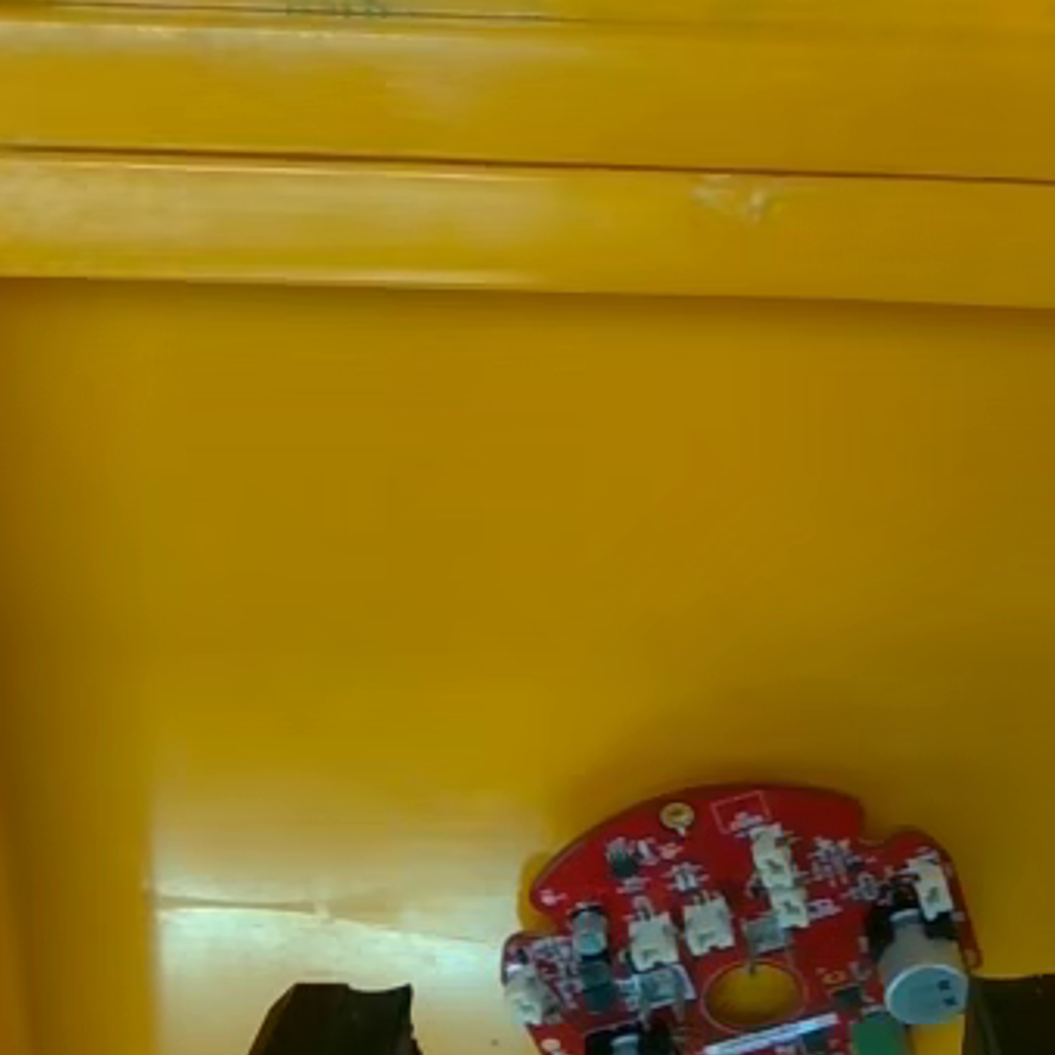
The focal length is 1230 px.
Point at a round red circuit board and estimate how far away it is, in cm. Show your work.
Pixel: (742, 953)
Edge pixels: (502, 983), (976, 941)
Apparent size = √((976 - 502)² + (983 - 941)²) = 476 px
Real size ≈ 9.4 cm
Distance from the camera = focal length · real size / apparent size = 1230 · 9.4 / 476 = 24.3 cm
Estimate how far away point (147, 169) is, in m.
0.144
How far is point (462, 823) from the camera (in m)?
0.243
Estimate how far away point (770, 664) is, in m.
0.233
